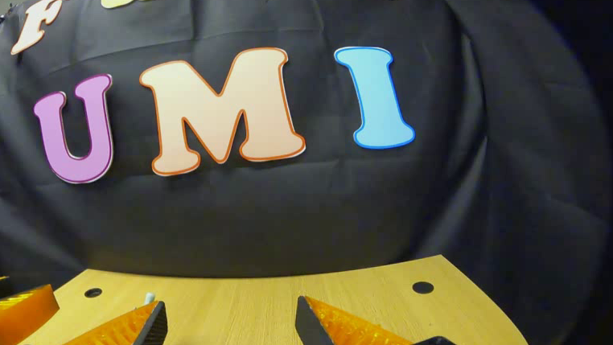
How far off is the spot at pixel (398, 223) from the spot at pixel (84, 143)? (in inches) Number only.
37.4
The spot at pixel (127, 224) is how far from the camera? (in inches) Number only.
23.4
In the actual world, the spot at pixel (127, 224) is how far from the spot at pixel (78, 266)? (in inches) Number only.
12.4
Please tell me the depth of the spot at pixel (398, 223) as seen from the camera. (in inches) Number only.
28.3
